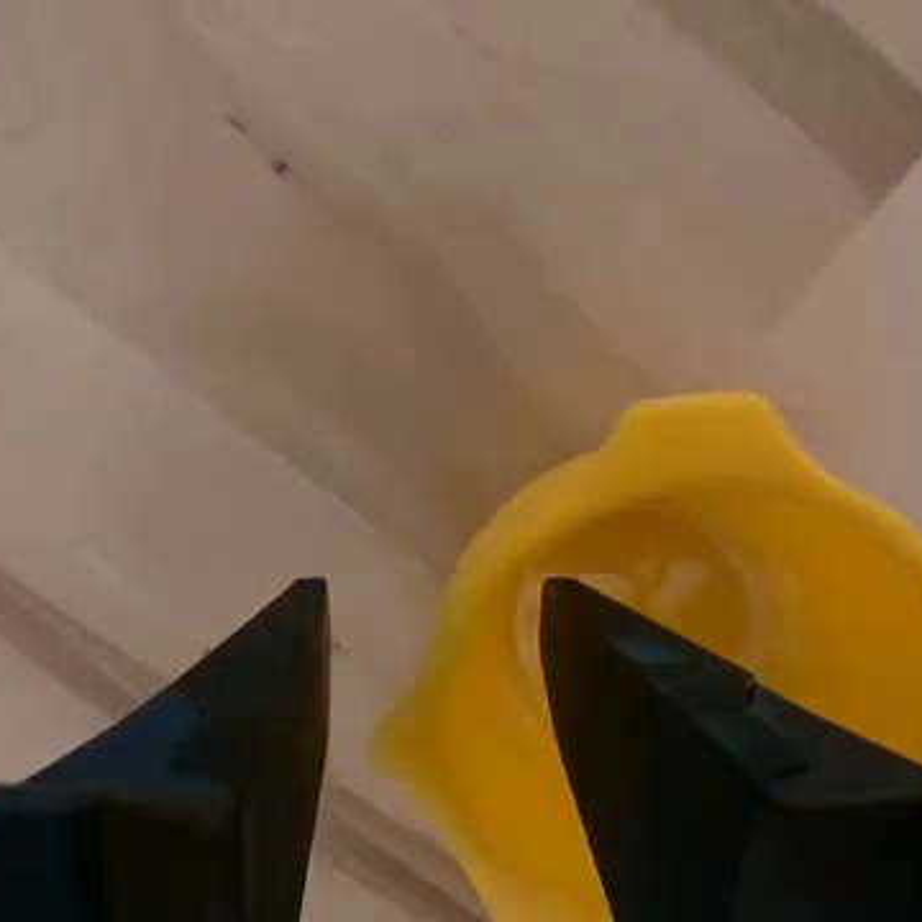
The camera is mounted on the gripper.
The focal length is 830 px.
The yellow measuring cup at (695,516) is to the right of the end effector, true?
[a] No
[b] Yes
b
